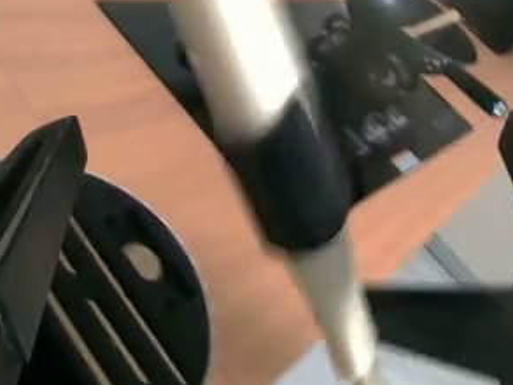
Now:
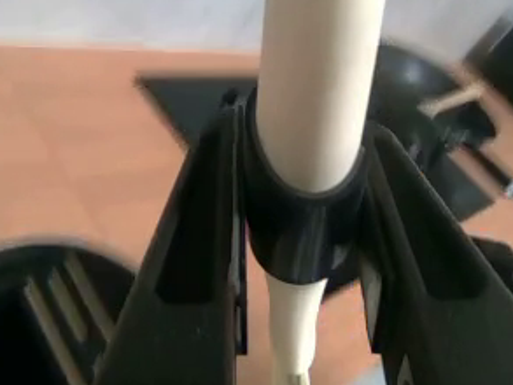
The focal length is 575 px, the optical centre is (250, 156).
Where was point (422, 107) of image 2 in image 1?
[406, 28]
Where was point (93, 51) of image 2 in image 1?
out of view
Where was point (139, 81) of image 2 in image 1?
[97, 6]
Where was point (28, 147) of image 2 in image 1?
out of view
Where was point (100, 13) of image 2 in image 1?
out of view
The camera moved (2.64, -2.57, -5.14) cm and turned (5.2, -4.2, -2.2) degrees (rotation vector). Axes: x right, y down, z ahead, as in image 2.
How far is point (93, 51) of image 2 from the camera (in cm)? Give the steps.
Same point in image 1: out of view, so can't triangulate
Depth by eye ≈ 82.3 cm
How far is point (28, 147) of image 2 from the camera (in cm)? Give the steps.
Same point in image 1: out of view, so can't triangulate
Depth by eye ≈ 62.3 cm
